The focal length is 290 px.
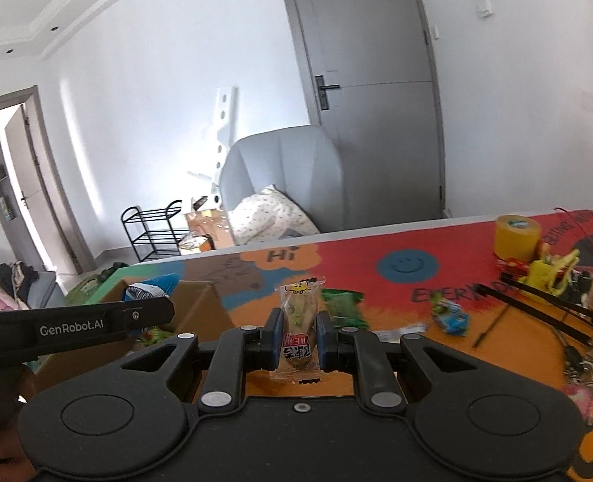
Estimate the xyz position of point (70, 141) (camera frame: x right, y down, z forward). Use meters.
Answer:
(-2.195, -0.980, 2.051)

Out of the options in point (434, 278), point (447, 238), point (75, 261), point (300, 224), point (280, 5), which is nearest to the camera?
point (434, 278)

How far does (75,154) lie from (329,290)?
9.696 feet

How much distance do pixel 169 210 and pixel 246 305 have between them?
68.98 inches

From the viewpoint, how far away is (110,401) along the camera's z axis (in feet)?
0.16

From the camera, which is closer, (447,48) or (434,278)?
(434,278)

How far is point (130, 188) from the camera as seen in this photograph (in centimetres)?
220.5

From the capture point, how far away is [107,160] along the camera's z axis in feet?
6.90

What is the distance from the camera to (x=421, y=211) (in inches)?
77.25

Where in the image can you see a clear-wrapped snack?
(300, 324)

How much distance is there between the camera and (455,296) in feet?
1.08

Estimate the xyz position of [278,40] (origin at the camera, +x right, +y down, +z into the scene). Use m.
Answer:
(-0.125, -1.293, 1.545)

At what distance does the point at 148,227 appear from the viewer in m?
2.37

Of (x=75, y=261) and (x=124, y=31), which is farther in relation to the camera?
(x=75, y=261)

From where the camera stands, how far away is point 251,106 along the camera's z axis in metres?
1.78

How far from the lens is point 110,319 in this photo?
114 millimetres

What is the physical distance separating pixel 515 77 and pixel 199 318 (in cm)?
115.8

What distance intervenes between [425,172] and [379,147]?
0.37m
